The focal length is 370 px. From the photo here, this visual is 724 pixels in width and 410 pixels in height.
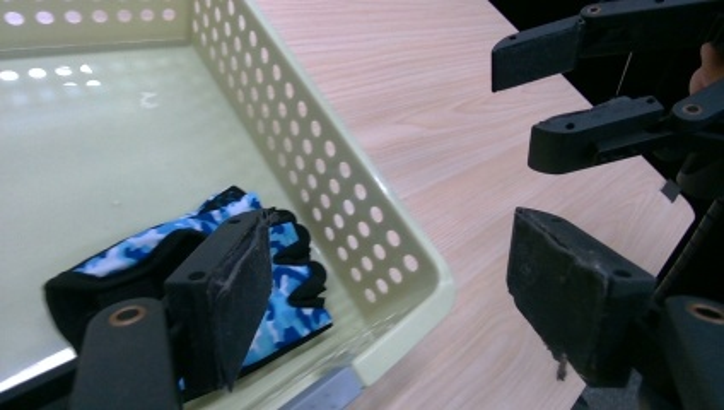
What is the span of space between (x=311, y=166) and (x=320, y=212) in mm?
29

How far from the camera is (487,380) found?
9.60 inches

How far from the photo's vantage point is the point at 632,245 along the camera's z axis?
38.2 centimetres

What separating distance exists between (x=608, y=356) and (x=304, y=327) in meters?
0.152

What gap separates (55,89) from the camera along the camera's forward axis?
0.757 ft

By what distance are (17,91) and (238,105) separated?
0.126 m

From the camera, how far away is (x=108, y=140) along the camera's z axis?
22.7 centimetres

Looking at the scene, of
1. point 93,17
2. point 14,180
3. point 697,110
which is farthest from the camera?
point 93,17

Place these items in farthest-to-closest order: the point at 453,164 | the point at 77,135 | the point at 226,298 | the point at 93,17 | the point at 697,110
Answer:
the point at 453,164, the point at 93,17, the point at 77,135, the point at 697,110, the point at 226,298

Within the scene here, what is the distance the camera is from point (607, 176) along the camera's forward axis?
435 millimetres

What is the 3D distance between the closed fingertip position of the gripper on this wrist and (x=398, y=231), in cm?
7.0

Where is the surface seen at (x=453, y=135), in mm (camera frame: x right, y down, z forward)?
(91, -69, 369)

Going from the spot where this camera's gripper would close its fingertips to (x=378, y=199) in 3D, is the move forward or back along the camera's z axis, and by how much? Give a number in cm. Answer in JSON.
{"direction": "forward", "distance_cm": 7.2}

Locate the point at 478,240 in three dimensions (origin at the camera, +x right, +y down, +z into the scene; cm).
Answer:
(9.7, 2.9, 30.8)

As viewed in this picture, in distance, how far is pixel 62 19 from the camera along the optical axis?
0.237 meters

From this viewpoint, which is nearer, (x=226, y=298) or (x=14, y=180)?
(x=226, y=298)

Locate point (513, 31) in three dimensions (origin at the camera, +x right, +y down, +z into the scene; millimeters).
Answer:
(234, -270, 572)

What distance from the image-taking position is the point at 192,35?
11.32 inches

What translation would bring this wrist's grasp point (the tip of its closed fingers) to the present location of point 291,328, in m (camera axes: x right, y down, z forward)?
(-0.046, 0.056, 0.077)

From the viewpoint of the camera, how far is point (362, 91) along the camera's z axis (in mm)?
351

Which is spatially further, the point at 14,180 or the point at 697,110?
the point at 14,180

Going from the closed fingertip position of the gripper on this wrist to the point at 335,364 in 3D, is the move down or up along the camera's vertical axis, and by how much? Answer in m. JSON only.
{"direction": "down", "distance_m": 0.057}

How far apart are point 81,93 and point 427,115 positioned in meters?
0.281

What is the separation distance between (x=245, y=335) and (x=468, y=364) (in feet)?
0.681

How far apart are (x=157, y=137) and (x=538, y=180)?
34.9 cm

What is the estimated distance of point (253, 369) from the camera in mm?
185

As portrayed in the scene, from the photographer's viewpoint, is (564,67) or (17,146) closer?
(564,67)
